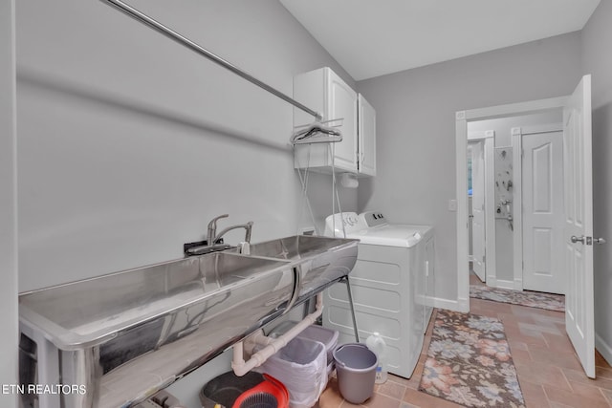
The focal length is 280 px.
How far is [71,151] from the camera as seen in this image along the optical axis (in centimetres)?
93

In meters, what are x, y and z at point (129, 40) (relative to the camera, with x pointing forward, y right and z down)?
(1.09, -0.70, -0.65)

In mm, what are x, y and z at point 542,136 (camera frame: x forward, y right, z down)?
(3414, 2927, -840)

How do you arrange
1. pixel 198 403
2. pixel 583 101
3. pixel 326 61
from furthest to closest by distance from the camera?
pixel 326 61 > pixel 583 101 > pixel 198 403

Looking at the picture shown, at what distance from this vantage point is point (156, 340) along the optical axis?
608 millimetres

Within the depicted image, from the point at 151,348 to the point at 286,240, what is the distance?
4.14 feet

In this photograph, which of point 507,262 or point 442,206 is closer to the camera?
point 442,206

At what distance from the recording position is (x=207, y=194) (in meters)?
1.43

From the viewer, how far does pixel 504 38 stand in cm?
250

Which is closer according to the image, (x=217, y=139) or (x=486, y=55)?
(x=217, y=139)

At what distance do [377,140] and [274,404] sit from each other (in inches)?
109

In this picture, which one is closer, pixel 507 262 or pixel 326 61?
pixel 326 61

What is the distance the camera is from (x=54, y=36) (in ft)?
2.95

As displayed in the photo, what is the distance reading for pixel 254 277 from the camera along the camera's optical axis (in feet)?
2.74

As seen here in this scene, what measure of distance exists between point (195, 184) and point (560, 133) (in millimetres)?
4163

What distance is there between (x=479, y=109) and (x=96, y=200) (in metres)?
3.18

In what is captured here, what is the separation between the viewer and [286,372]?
58.7 inches

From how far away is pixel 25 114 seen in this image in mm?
835

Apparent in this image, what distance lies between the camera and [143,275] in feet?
3.54

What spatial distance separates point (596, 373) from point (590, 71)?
2277 mm

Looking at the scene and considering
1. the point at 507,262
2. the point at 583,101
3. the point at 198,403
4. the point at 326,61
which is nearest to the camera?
the point at 198,403

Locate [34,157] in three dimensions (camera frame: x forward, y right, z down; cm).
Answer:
(85, -84, -14)

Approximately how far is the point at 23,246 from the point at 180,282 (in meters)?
0.52
